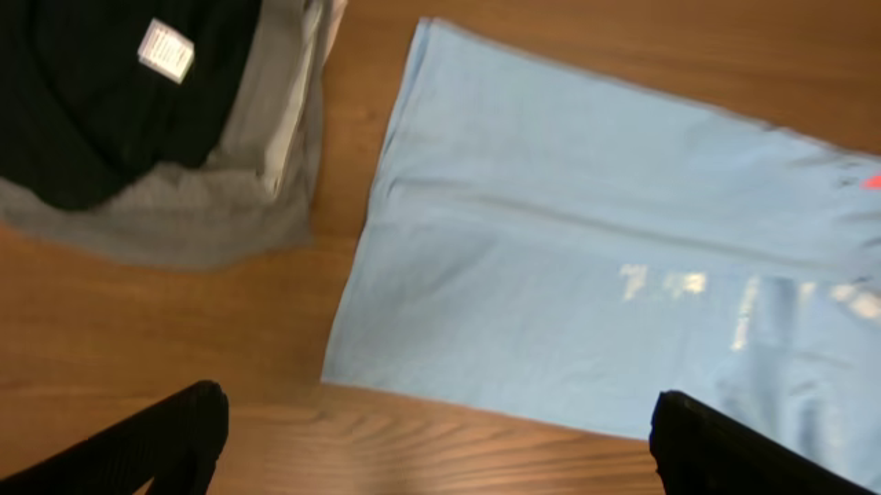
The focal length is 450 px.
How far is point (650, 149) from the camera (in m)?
0.432
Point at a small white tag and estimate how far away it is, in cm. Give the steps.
Position in the image: (167, 48)
Edges: (157, 71), (177, 31)
Size in pixels = √((177 - 157)² + (71 - 31)²) = 45 px
Real size ≈ 3.0 cm
Distance from the camera = focal length × real size / size in pixels = 450 × 3.0 / 45 = 30.0 cm
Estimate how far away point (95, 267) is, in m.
0.399
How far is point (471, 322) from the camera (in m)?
0.423
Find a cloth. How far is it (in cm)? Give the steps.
Position in the image: (616, 234)
Edges: (601, 432), (667, 94)
Size in pixels = √((667 - 601)² + (432 - 94)²) = 344 px
Real size ≈ 33.5 cm
Distance from the camera = focal length × real size / size in pixels = 450 × 33.5 / 344 = 43.8 cm
